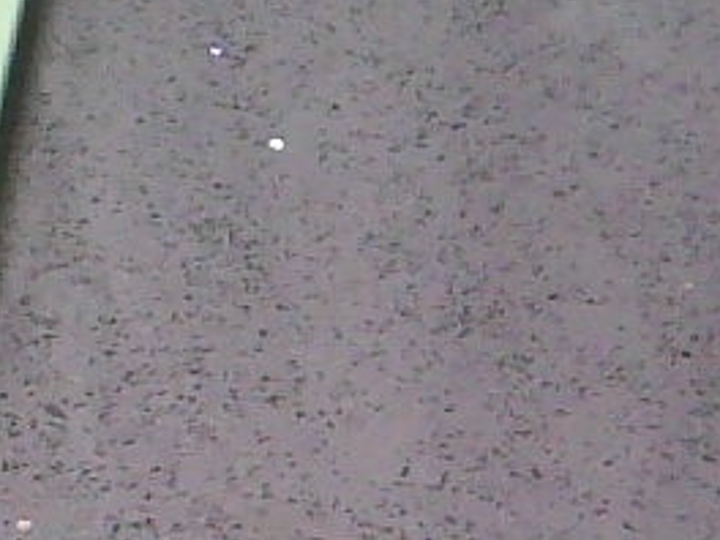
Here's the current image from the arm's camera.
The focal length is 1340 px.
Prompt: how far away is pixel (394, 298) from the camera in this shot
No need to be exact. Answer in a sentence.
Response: In this image, the depth of pixel (394, 298) is roughly 36 centimetres.

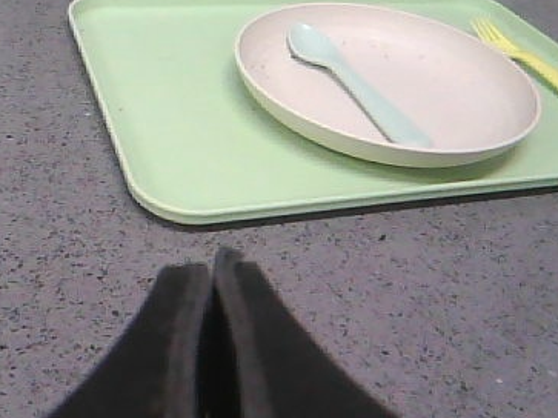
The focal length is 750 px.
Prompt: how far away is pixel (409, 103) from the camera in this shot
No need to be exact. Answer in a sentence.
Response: In this image, the depth of pixel (409, 103) is roughly 51 centimetres.

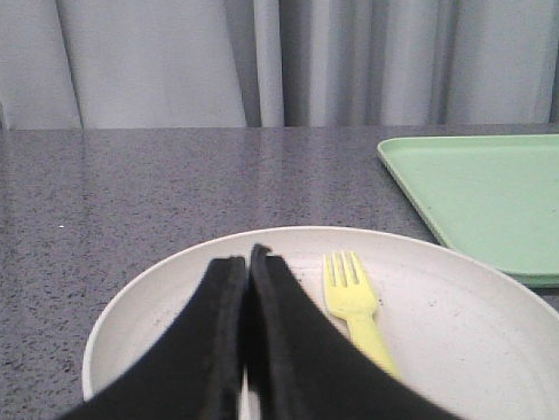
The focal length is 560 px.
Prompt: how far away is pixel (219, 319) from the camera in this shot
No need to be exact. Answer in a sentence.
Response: In this image, the depth of pixel (219, 319) is roughly 9 centimetres.

